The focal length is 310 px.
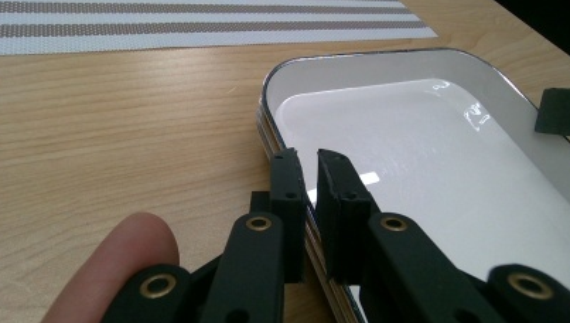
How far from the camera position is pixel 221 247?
12.1cm

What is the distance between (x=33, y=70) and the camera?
14.8 centimetres

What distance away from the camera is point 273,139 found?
118mm

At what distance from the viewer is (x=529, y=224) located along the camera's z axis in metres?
0.162

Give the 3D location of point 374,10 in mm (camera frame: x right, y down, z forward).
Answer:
(81, -138, 279)

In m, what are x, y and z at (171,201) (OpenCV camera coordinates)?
(-0.047, 0.017, 0.126)

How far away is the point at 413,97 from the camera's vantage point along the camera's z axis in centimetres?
20.0

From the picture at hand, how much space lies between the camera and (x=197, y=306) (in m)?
0.062

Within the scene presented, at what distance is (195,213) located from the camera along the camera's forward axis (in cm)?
12.6

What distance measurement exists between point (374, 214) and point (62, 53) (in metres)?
0.177

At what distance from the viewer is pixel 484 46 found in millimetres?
294

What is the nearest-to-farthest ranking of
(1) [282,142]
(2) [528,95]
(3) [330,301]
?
(3) [330,301] → (1) [282,142] → (2) [528,95]

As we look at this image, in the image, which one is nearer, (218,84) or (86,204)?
(86,204)

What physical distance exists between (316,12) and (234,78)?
0.382 feet

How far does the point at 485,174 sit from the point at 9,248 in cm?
22.2

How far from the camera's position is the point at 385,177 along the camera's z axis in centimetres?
15.8

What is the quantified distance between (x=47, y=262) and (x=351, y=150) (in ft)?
0.450

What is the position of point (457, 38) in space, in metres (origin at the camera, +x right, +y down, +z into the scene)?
(0.162, -0.115, 0.289)

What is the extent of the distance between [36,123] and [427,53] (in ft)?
0.702

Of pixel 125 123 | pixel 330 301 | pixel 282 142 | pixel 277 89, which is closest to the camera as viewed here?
pixel 330 301

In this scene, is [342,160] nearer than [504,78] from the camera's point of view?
Yes

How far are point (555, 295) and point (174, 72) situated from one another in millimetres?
175
